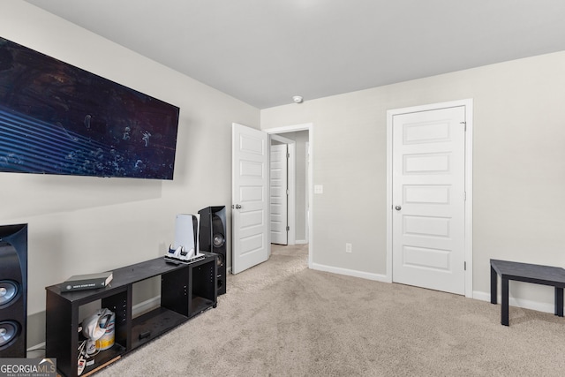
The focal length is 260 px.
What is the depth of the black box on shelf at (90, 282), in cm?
169.7
